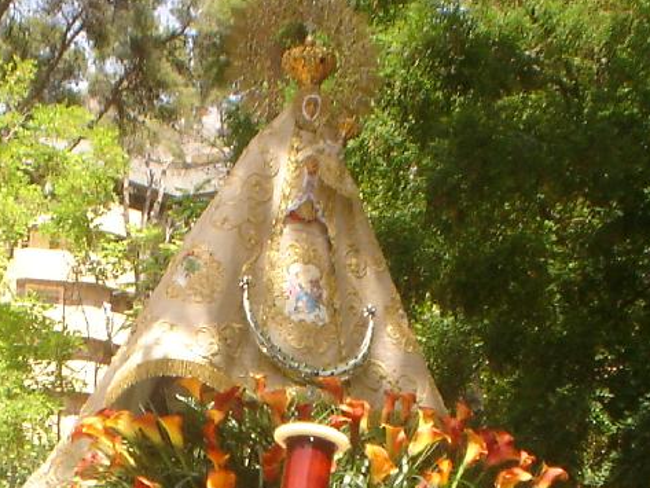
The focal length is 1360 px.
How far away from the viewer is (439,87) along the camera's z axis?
10580 mm

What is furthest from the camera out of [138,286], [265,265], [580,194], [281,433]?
[138,286]

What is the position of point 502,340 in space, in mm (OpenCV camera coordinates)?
(1327, 721, 10207)

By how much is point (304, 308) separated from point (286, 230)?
368mm

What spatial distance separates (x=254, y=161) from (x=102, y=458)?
1563 millimetres

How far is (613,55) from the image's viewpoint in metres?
10.1

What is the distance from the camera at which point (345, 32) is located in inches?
251

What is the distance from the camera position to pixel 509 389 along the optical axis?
11168mm

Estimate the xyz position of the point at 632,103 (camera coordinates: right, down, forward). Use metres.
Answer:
(2.23, -1.01, 9.96)

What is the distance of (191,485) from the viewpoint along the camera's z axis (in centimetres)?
448

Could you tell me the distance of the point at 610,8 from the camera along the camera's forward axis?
35.2ft

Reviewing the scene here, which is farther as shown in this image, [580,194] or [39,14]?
[39,14]

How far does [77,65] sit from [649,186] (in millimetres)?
13124

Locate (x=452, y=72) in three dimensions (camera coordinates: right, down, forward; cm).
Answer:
(98, -131, 1048)

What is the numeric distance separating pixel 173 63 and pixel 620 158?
42.0ft

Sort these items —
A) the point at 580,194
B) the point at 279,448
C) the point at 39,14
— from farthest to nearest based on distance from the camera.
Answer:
the point at 39,14, the point at 580,194, the point at 279,448

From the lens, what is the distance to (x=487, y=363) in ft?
36.3

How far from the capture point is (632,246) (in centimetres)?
1011

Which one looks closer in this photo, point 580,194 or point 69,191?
point 580,194

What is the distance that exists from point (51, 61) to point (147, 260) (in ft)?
16.8

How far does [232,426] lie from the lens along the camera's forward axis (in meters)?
4.70

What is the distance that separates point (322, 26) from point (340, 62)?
19 centimetres
